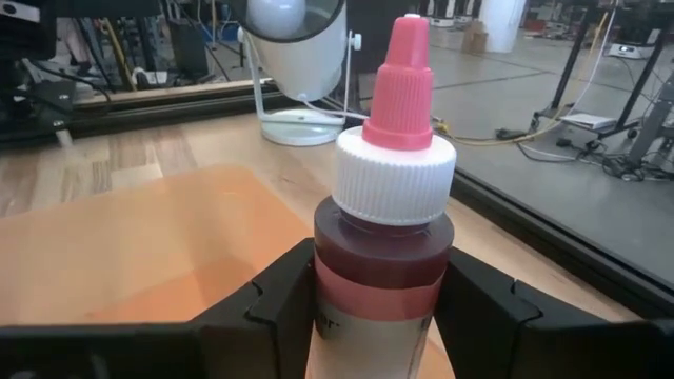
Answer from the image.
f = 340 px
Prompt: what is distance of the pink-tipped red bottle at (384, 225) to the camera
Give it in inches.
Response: approx. 3 inches

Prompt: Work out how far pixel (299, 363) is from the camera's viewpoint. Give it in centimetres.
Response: approx. 8 centimetres

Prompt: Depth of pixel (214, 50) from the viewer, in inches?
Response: approx. 140 inches

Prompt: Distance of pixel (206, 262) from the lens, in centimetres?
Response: approx. 23 centimetres

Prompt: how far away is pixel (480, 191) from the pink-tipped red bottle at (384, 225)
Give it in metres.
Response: approx. 0.25 metres

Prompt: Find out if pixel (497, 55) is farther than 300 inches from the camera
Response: no

